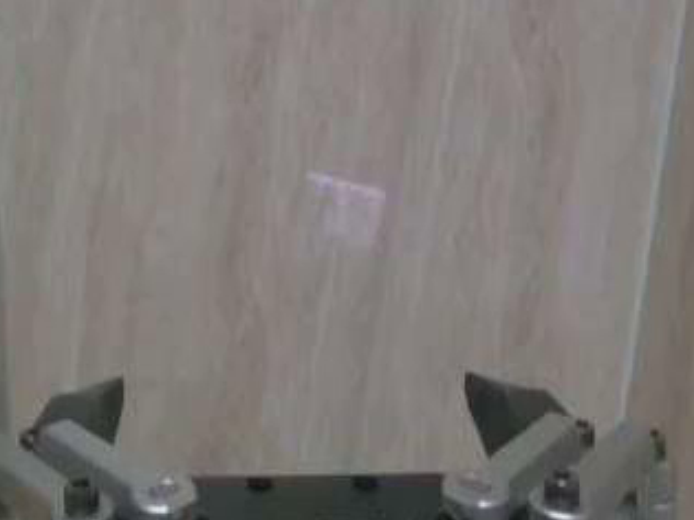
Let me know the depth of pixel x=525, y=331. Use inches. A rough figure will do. Around 20 in.
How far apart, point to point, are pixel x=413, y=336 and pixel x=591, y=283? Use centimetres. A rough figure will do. Around 12 cm.
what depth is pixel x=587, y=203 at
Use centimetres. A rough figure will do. Around 51 cm.
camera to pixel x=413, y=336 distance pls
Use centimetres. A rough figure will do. Around 50 cm.
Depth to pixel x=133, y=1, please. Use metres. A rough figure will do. Around 0.50 m.
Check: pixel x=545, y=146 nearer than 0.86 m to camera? Yes.
